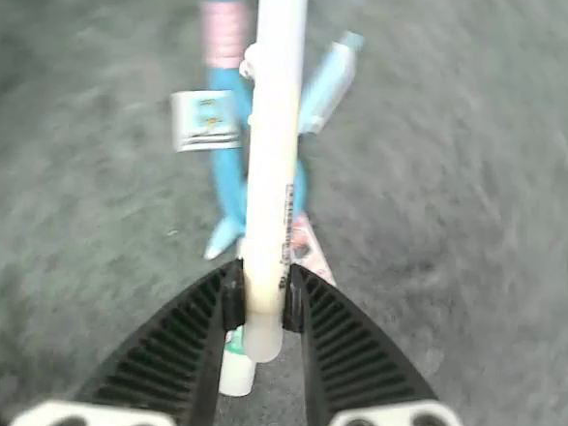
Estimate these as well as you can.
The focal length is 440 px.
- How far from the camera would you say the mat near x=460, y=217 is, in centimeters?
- about 25.8 centimeters
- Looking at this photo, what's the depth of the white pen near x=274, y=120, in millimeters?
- about 124 millimeters
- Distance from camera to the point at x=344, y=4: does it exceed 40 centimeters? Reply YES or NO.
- NO
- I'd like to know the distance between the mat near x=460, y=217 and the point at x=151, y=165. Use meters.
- about 0.178 meters
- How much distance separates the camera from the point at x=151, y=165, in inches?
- about 9.0 inches
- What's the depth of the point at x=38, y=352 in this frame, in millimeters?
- about 225 millimeters
